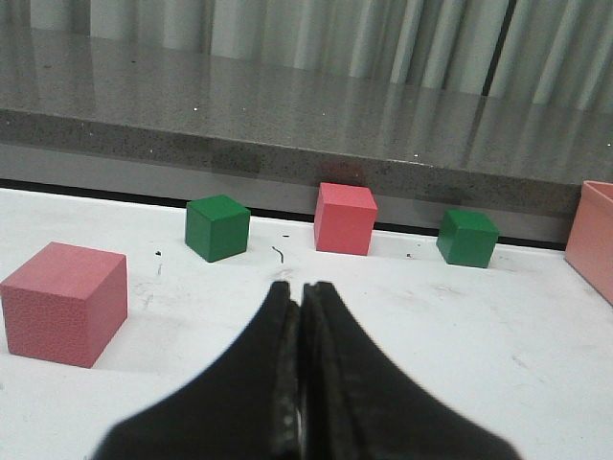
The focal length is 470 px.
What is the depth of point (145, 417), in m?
0.06
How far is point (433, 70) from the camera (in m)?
1.15
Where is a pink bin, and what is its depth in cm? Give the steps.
Position in the image: (590, 241)
Edge pixels: (589, 181), (589, 281)
Size in the image = 281 − 181 = 100 px
Real size ≈ 11.9 cm
Depth = focal length × real size ÷ size in the image = 470 × 11.9 ÷ 100 = 55.9 cm
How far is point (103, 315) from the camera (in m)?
0.34
